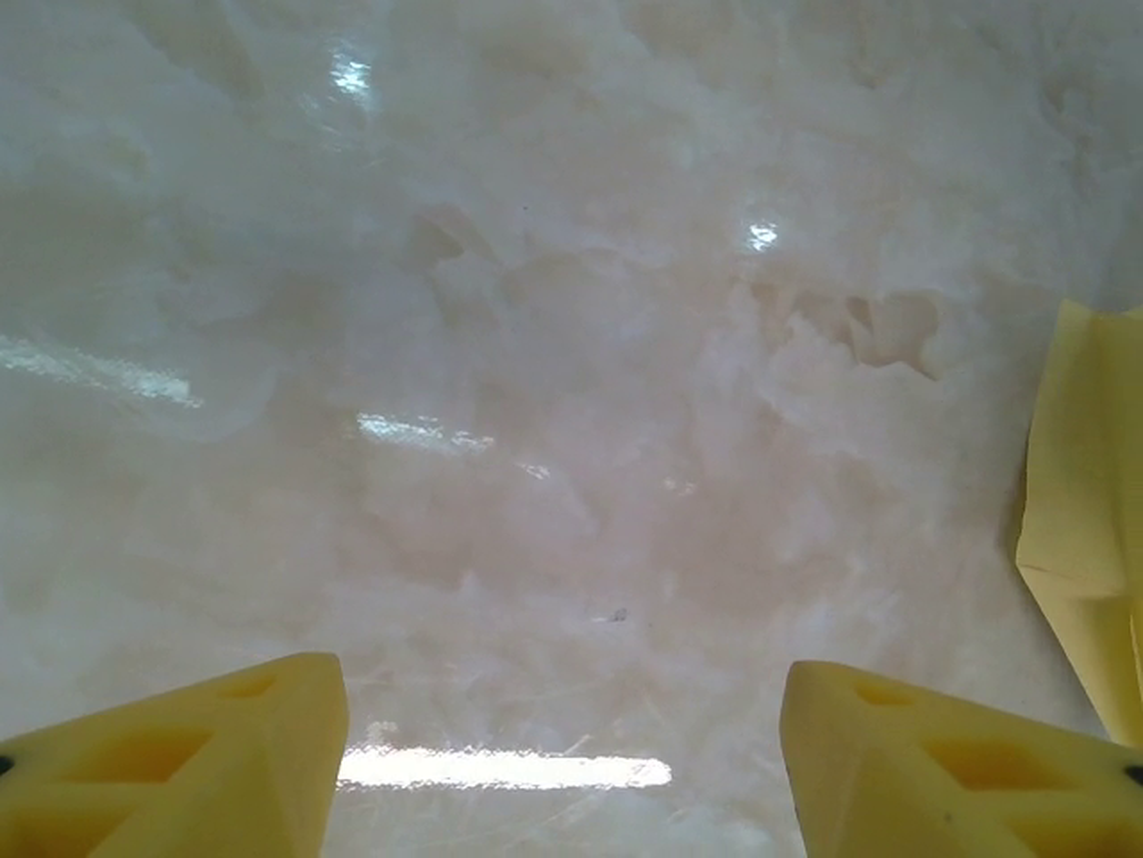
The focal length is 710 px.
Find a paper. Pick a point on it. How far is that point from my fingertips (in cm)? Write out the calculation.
Where the fingertips would meet: at (566, 691), depth ≈ 9.4 cm
Paper: at (1081, 535), depth ≈ 25.8 cm
Ahead = object depth - fingertip depth = 25.8 - 9.4 = 16.4 cm
Right of the fingertips ≈ 19.3 cm
Down from the fingertips ≈ 0.3 cm
Total distance = √(ahead² + right² + down²) = √(16.4² + 19.3² + 0.3²) = 25.3 cm
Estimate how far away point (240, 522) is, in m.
0.157
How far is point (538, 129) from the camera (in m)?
0.176
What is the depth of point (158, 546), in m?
0.151
